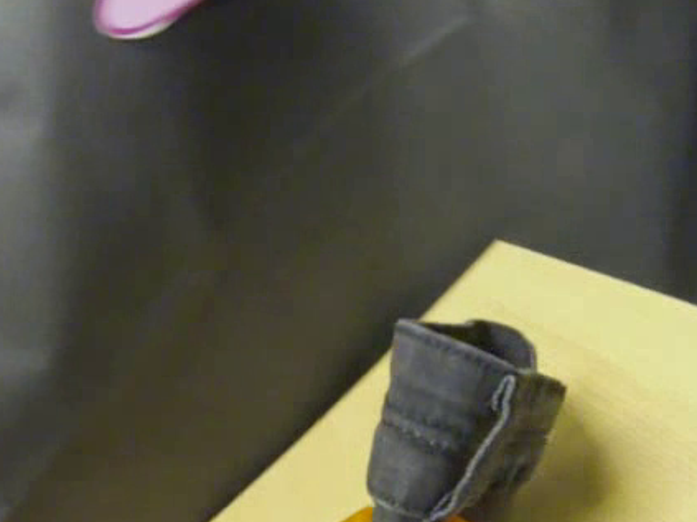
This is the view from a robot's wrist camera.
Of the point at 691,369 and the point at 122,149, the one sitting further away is the point at 122,149.
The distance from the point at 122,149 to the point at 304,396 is twenty-nine centimetres.
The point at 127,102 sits thirty-five centimetres from the camera.
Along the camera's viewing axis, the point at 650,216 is fifty-two centimetres out.
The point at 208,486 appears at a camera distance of forty-six centimetres.
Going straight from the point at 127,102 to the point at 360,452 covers thirty-six centimetres.
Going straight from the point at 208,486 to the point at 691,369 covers forty-four centimetres.
